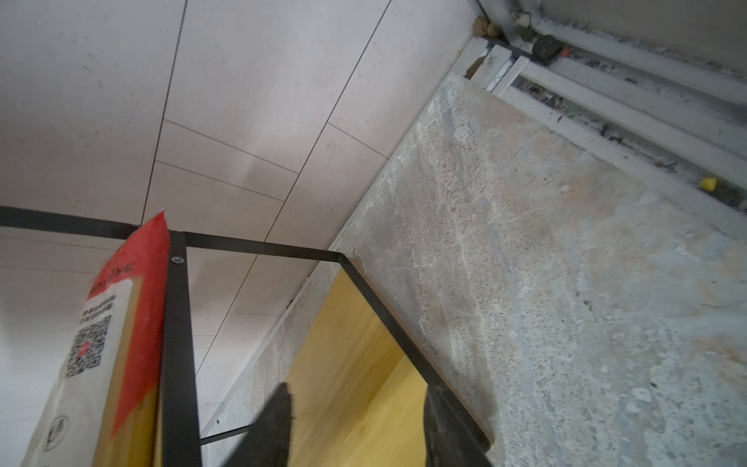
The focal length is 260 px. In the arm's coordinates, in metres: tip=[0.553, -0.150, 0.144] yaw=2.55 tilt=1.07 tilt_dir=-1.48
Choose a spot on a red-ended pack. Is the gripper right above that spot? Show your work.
Red-ended pack: pixel (121, 323)
Spot straight below the gripper: (507, 367)
Error right in the picture ≈ -0.102 m
Error up in the picture ≈ 0.023 m
Picture right, in the arm's axes = (cos(yaw), sin(yaw)) = (cos(2.55), sin(2.55)) = (-0.830, 0.558)
Picture up, in the arm's axes = (-sin(yaw), cos(yaw)) = (-0.558, -0.830)
Move = error right · picture right + error up · picture up = -0.102 · (-0.830, 0.558) + 0.023 · (-0.558, -0.830) = (0.072, -0.076) m
New position = tip + move = (0.553, -0.150) + (0.072, -0.076) = (0.625, -0.226) m
Length of the move = √(0.072² + (-0.076)²) = 0.105 m
Lined up (within 0.02 m)? 0.105 ≥ 0.02, so no
